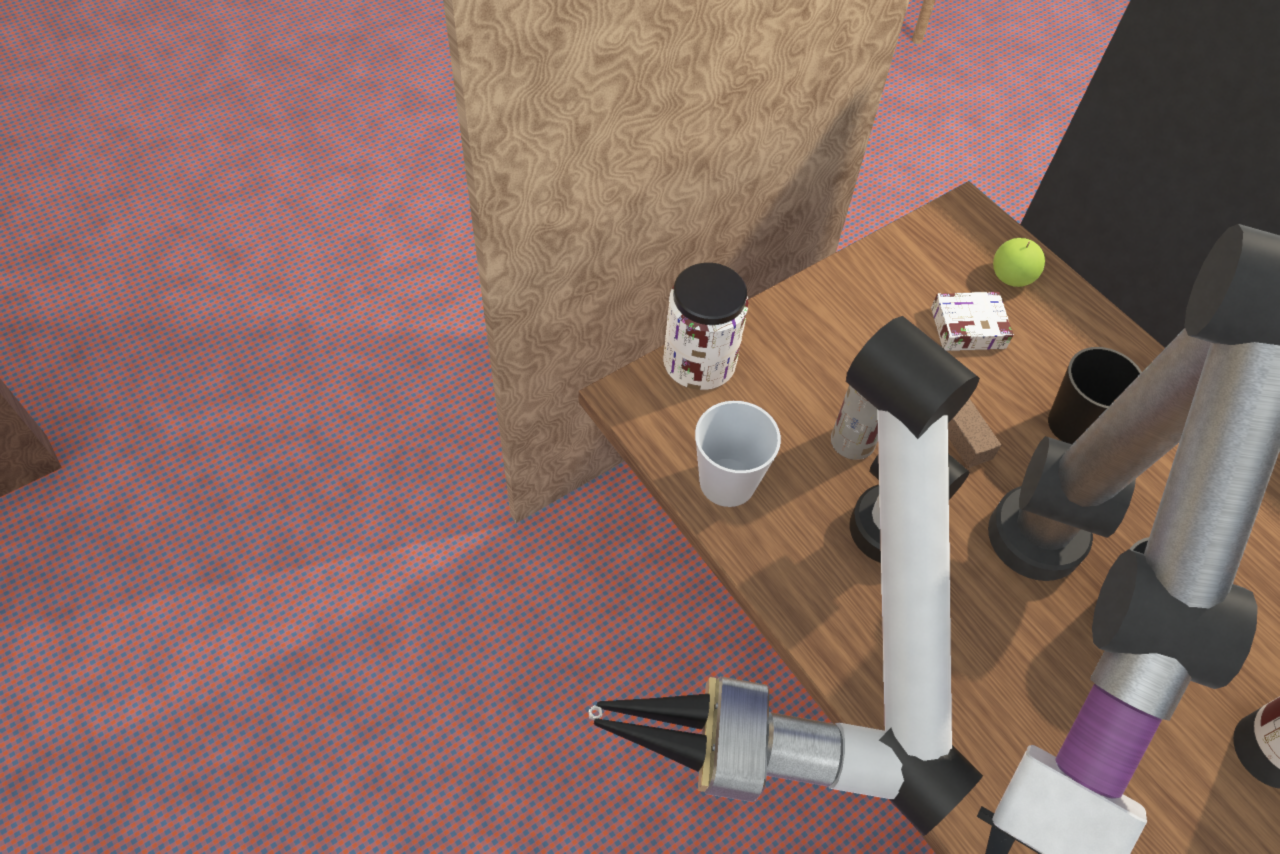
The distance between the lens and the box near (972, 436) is 4 feet.
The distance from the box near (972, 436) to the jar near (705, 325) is 1 foot.
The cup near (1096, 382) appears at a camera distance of 4 feet.
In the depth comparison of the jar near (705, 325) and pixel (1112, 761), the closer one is pixel (1112, 761).
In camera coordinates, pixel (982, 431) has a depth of 4 feet.
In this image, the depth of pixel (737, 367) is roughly 4 feet.
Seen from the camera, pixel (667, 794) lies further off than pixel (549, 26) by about 2 feet.
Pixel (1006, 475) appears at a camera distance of 4 feet.
